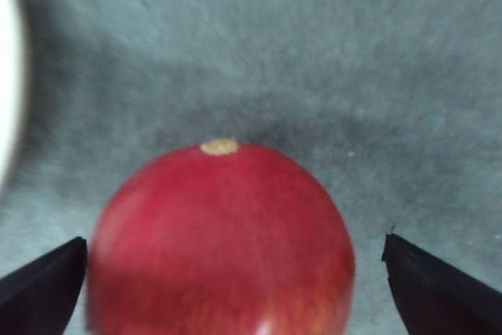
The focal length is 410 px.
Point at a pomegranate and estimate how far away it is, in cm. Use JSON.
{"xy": [220, 258], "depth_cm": 9.3}
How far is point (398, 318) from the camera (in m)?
0.103
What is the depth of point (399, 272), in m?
0.105
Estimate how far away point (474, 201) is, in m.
0.151
